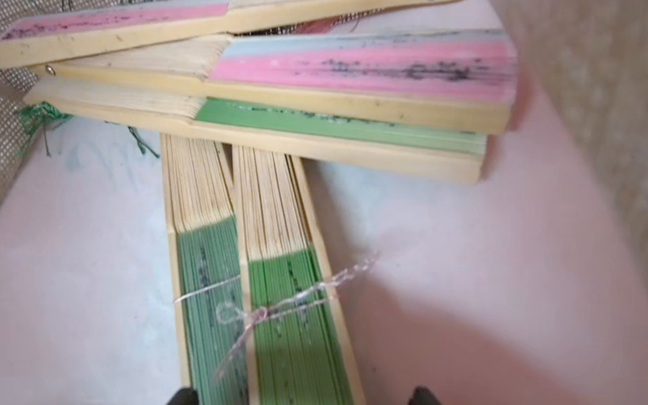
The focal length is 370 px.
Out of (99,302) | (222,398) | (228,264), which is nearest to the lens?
(222,398)

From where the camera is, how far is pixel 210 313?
4.37 inches

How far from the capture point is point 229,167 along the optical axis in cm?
14.1

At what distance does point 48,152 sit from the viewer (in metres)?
0.18

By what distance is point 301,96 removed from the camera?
0.445 feet

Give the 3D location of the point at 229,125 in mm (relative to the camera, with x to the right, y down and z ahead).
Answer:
(-37, -28, 140)

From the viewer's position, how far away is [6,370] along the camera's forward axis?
0.13 meters

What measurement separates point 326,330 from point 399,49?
9.7 cm

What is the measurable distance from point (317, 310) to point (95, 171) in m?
0.14

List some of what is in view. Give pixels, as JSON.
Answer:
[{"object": "thin pale thread", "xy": [282, 307]}]

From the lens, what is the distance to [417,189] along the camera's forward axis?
154 millimetres

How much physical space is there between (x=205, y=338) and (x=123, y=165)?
0.11 metres

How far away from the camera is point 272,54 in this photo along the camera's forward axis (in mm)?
152

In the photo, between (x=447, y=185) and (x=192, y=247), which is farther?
(x=447, y=185)

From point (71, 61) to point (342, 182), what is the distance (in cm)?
14.4

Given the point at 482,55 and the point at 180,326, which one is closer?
the point at 180,326

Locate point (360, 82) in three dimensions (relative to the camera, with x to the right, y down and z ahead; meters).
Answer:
(0.012, -0.040, 0.133)

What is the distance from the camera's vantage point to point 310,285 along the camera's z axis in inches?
4.39
